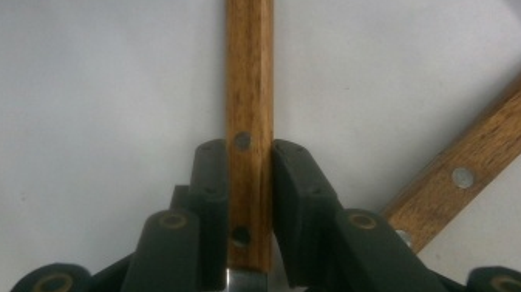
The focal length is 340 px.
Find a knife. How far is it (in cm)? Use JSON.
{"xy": [248, 74], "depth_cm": 8.8}
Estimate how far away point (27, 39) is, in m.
0.121
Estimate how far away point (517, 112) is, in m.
0.099
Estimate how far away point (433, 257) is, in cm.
10.7
